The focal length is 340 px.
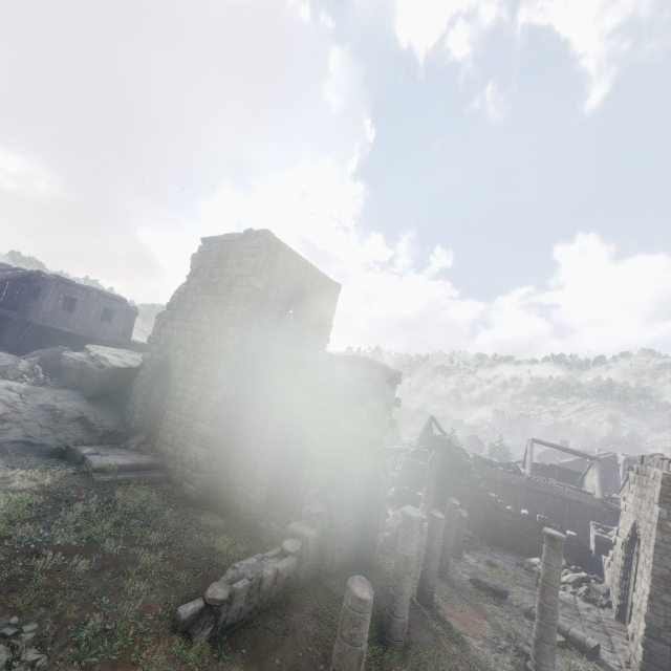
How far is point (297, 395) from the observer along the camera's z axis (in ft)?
39.1

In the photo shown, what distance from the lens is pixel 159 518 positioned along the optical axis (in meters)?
9.57

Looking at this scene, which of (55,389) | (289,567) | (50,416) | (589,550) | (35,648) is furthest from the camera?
(589,550)

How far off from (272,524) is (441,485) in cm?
1460

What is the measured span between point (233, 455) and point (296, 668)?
697cm

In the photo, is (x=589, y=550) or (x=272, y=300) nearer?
(x=272, y=300)

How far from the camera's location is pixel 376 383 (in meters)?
10.5

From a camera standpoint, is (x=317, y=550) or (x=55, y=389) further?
(x=55, y=389)

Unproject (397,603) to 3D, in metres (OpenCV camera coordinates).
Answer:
(1.60, 6.89, 8.62)

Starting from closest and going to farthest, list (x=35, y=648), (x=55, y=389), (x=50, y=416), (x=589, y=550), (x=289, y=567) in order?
1. (x=35, y=648)
2. (x=289, y=567)
3. (x=50, y=416)
4. (x=55, y=389)
5. (x=589, y=550)

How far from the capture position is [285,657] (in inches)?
276

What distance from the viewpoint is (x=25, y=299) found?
827 inches

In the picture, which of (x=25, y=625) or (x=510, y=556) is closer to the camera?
(x=25, y=625)

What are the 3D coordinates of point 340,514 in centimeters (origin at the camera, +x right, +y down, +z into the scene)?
(15, 582, 1091)

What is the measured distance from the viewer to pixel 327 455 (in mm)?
10672

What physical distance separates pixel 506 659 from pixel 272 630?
25.2ft

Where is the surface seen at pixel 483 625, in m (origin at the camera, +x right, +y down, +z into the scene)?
(5.07, 9.90, 11.46)

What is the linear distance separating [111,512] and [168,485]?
132 inches

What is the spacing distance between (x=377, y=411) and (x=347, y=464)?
1.95m

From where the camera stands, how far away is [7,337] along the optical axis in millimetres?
20547

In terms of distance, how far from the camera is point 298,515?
10.5 metres

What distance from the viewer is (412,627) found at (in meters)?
9.62

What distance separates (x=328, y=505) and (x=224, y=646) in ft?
14.0
